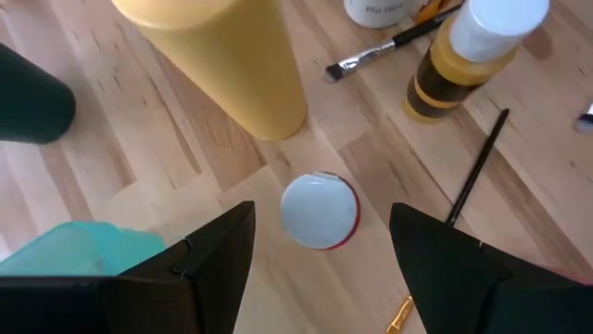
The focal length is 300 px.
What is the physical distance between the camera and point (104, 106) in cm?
23.7

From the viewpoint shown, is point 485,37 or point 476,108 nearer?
point 485,37

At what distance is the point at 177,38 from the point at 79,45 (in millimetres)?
227

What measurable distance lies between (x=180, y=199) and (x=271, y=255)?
7.8cm

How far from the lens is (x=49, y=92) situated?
217 mm

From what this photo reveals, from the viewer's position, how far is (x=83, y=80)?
243 mm

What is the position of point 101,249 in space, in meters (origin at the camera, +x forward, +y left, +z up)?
(0.158, 0.105, -0.042)

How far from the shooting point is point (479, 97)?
0.201 metres

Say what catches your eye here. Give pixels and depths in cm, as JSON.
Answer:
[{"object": "white cap", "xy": [319, 212], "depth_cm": 9.2}]

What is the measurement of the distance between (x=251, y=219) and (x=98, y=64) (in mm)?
231

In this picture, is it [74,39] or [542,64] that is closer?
[542,64]

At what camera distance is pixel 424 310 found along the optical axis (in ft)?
0.275

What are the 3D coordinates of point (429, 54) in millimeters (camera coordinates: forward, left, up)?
(148, -65, 57)

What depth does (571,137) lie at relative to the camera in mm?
190

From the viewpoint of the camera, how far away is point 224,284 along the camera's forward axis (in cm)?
7.5

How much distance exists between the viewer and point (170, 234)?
8.42 inches

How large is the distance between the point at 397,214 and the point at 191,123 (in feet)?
0.578
